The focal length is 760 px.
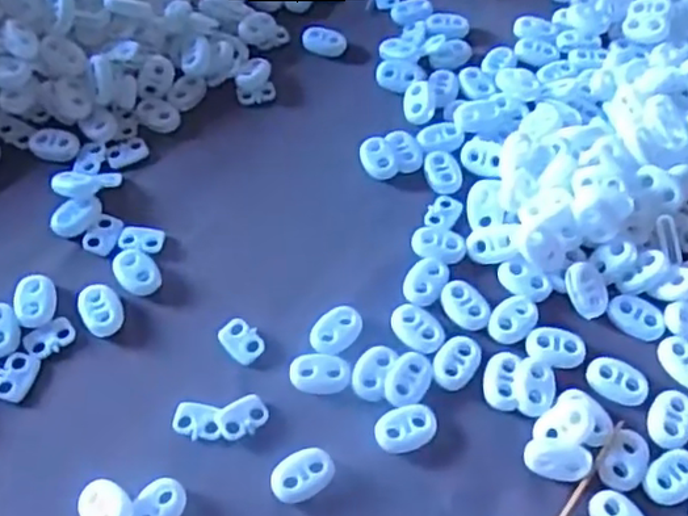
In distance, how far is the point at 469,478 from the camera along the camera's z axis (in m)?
0.268

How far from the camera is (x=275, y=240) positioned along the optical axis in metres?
0.324

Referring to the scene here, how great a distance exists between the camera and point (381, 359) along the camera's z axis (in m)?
0.289

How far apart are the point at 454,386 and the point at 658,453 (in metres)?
0.075

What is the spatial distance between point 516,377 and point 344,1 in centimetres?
22.5

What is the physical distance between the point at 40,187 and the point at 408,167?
0.533 feet

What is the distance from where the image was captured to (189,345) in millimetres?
295

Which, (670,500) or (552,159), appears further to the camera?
(552,159)

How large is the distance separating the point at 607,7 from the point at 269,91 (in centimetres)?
17.8

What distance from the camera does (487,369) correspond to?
0.945 feet

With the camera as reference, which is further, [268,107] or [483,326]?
[268,107]

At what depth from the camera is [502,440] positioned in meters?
0.276

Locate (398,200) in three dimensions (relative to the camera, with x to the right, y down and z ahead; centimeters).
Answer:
(2.4, -2.6, 33.7)

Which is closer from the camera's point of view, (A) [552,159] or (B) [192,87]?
(A) [552,159]

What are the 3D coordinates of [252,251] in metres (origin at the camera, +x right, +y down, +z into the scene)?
(-0.038, -0.003, 0.320)

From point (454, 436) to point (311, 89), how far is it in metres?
0.182

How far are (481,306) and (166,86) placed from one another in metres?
0.180

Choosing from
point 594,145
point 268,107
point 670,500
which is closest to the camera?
point 670,500

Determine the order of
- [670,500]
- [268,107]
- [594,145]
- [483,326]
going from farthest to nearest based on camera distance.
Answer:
[268,107]
[594,145]
[483,326]
[670,500]

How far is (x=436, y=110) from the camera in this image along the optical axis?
0.357 metres

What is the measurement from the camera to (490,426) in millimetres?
278

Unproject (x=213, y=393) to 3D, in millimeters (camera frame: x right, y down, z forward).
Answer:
(-49, 50, 284)

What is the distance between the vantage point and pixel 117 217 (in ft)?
1.064
